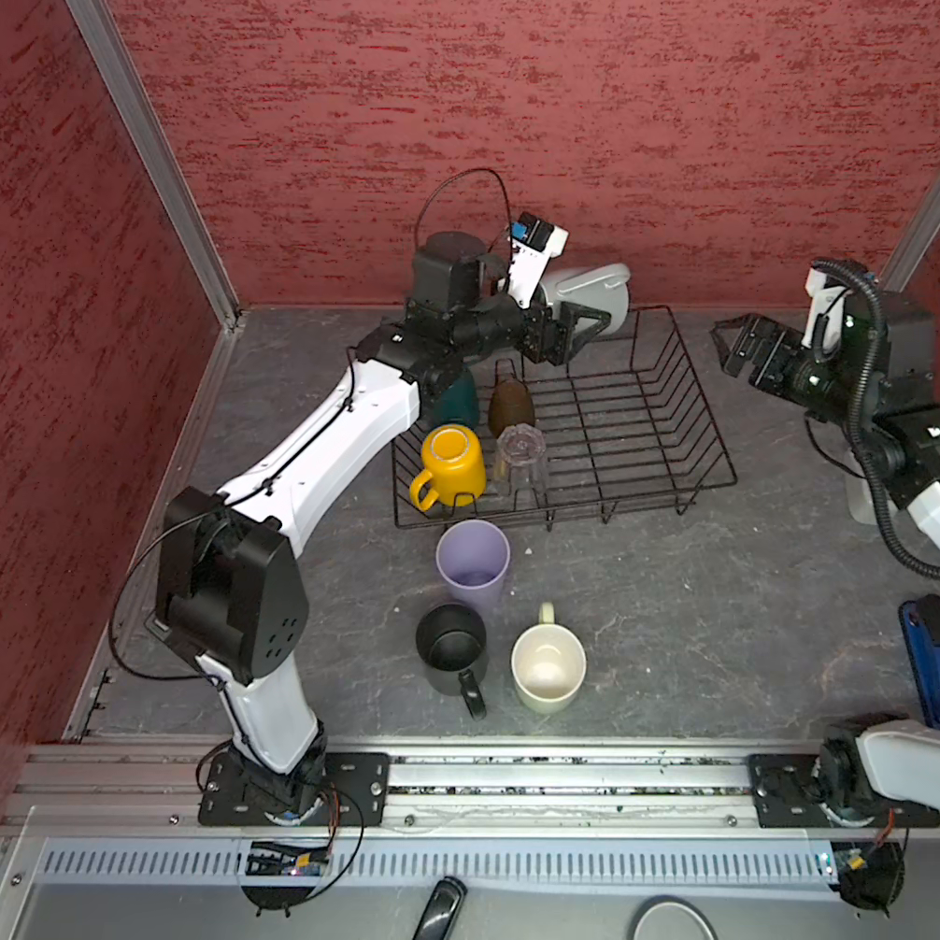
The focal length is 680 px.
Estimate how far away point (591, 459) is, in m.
1.02
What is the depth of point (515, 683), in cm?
74.2
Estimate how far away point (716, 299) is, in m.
1.26
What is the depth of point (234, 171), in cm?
105.4
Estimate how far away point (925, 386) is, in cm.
54.9
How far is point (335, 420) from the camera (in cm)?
54.4
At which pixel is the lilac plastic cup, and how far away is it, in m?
(474, 554), 0.832 m
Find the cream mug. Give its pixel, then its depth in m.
(549, 662), 0.827 m
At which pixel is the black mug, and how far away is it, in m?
(451, 641), 0.842 m
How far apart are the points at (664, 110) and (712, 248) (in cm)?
28.1
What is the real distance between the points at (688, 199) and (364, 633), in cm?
80.2
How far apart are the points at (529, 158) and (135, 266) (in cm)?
60.0
